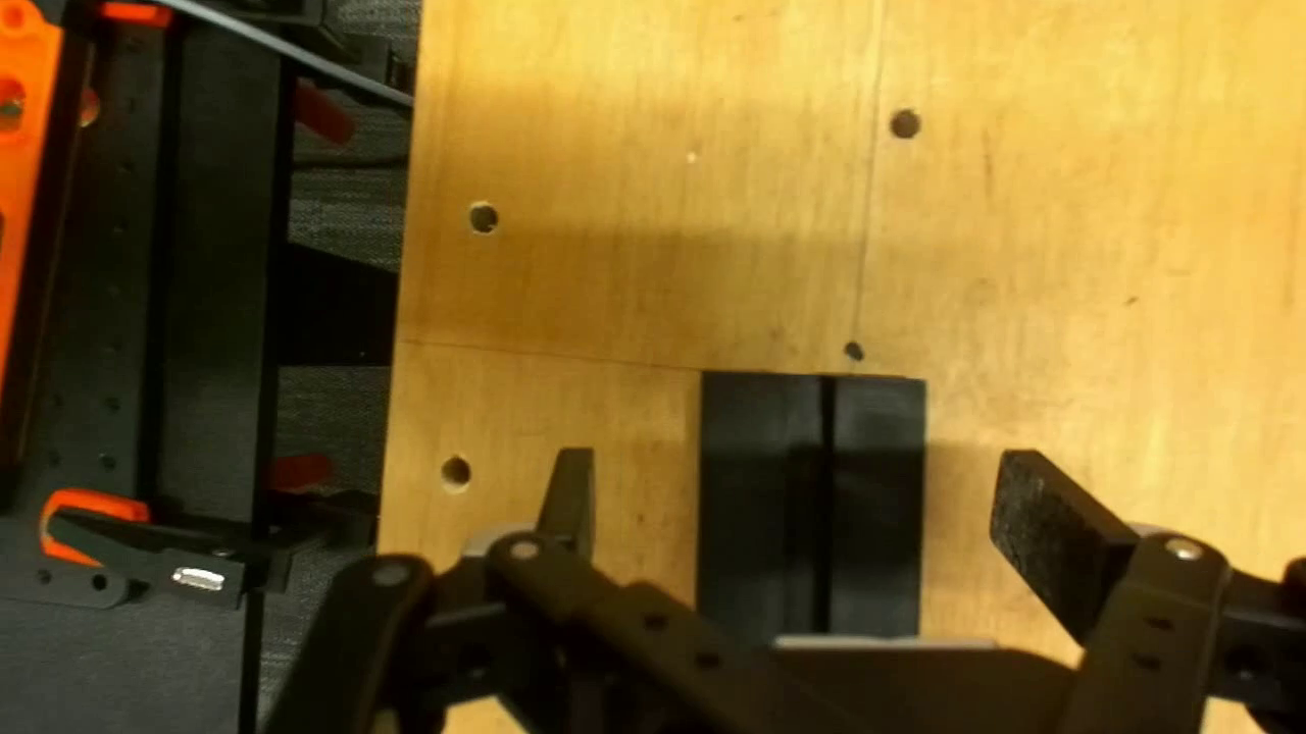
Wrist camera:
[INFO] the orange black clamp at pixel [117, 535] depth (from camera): 309 millimeters
